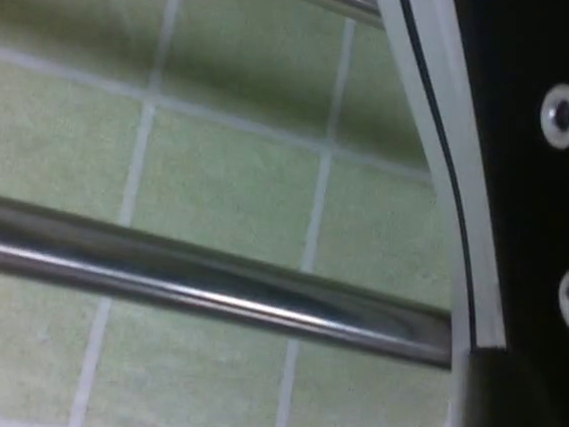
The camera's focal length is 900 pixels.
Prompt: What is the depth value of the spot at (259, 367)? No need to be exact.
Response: 23 cm

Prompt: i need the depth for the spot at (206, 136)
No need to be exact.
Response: 23 cm

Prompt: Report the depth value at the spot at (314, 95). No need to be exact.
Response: 25 cm

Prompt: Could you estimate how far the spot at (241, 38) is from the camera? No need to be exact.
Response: 24 cm

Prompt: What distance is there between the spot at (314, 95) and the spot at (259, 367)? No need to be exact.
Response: 8 cm

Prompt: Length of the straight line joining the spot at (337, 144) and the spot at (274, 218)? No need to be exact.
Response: 3 cm

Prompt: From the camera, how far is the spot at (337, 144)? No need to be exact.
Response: 25 cm

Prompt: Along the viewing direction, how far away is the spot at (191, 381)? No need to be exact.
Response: 22 cm

